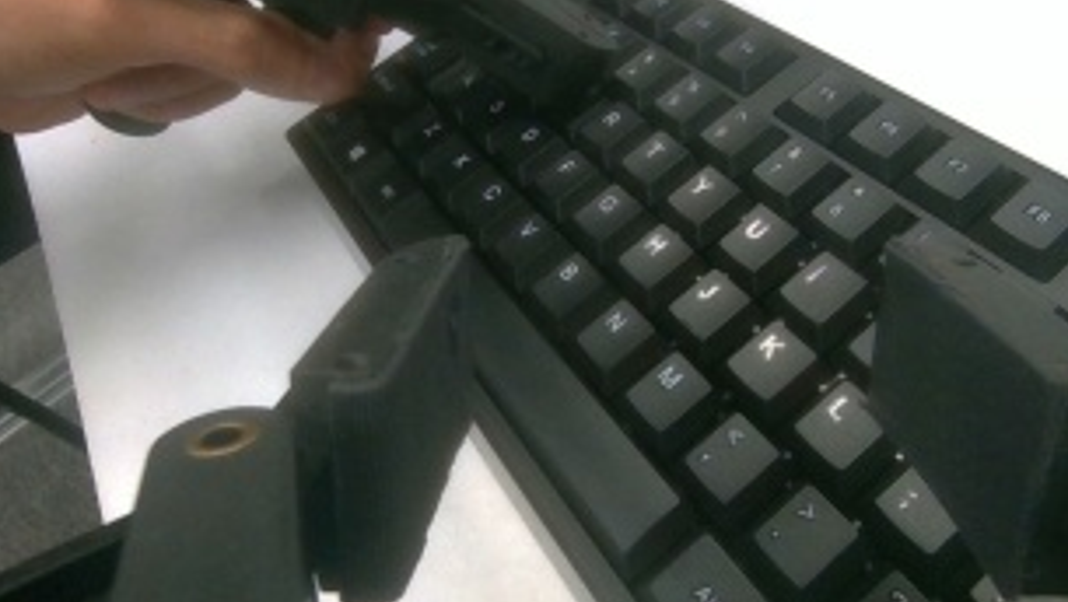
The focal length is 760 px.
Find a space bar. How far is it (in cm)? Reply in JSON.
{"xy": [628, 509], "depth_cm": 14.3}
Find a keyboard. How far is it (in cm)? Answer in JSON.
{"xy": [681, 211], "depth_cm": 18.0}
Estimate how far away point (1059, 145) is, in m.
0.189
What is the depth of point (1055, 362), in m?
0.069
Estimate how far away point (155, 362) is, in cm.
22.8
